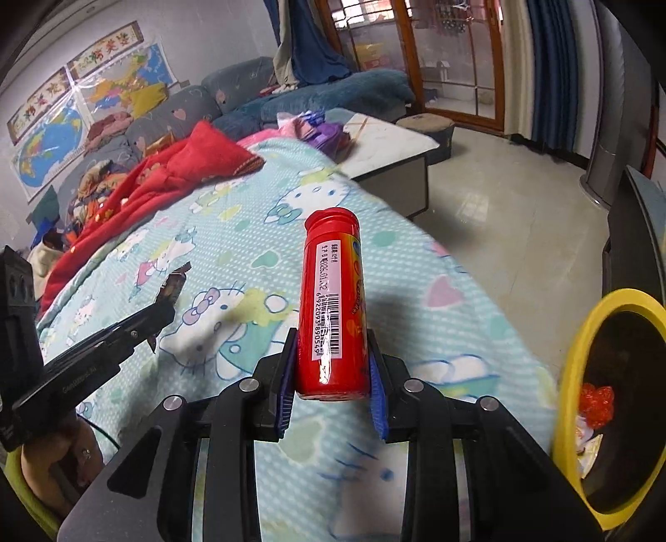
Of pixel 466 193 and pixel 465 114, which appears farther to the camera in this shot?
pixel 465 114

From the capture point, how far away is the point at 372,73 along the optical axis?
4.873 ft

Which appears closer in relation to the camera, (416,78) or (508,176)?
(508,176)

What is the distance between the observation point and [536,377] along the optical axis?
114 millimetres

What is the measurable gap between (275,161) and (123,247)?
350mm

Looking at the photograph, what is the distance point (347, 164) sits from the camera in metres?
0.63

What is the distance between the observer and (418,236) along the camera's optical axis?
0.20 m

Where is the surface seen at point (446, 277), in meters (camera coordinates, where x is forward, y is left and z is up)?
(0.174, -0.084, -0.003)

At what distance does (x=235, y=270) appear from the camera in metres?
0.24

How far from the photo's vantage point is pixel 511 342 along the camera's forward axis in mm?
137

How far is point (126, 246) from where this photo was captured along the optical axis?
1.243 feet

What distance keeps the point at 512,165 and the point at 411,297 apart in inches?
63.03

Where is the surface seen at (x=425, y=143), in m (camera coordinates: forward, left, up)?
(0.627, -0.269, 0.373)

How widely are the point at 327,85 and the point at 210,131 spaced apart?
1.53m

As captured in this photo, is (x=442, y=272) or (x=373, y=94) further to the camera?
(x=373, y=94)

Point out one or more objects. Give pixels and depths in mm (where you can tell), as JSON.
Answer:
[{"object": "bed", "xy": [233, 250], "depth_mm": 261}, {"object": "bin", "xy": [570, 375]}, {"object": "tube", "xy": [333, 300], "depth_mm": 103}]

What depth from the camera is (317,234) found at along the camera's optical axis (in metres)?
0.13

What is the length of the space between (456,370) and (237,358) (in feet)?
0.49
